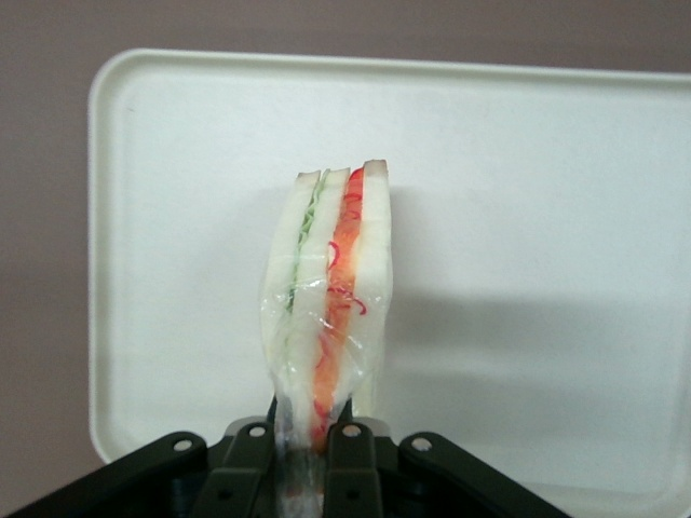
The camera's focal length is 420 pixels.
Operator: Is distance camera to the point at (x=346, y=250) smaller than 9 inches?
Robot: yes
Operator: Depth reading at the point at (x=490, y=95)? Round it.
Robot: 10 inches
Operator: The point at (x=582, y=485) or the point at (x=301, y=276), which one's closer?
Robot: the point at (x=301, y=276)
Operator: Camera-to-point at (x=46, y=335) range? Round it.
Robot: 11 inches
